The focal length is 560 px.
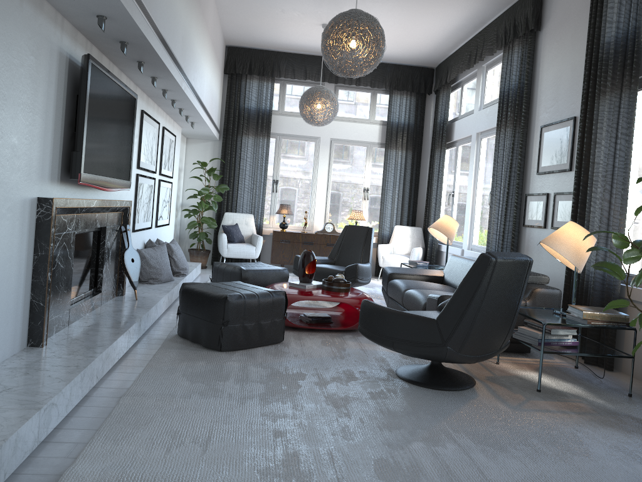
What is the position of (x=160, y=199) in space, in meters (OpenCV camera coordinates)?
(-1.75, -0.20, 6.04)

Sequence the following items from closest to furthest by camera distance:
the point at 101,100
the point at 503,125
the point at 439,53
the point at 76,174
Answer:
1. the point at 76,174
2. the point at 101,100
3. the point at 503,125
4. the point at 439,53

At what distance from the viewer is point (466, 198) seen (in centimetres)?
734

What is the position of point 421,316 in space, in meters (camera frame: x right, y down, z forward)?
(0.55, 0.54, 3.05)

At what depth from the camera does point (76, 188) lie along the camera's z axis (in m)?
3.39

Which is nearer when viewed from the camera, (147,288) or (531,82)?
(147,288)

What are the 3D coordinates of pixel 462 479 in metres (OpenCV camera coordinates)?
(0.52, 0.97, 2.06)

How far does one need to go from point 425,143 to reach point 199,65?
4.31 m

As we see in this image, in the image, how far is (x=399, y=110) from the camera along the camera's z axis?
28.1 feet

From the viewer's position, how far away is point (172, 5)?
394cm

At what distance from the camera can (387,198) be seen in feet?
28.2

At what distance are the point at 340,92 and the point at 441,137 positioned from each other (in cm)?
175

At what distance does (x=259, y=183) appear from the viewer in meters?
8.38

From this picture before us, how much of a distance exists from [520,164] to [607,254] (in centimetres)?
176

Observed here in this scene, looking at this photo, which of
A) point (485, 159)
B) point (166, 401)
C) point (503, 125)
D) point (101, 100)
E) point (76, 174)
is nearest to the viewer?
point (166, 401)

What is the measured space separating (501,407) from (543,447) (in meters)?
0.49

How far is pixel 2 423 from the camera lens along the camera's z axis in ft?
6.23

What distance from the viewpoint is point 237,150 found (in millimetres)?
8337

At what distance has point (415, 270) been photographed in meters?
5.69

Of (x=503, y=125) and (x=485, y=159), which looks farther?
(x=485, y=159)

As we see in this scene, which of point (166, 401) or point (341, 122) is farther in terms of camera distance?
point (341, 122)

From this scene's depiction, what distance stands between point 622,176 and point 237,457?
10.7ft

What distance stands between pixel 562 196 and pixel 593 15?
1477 millimetres
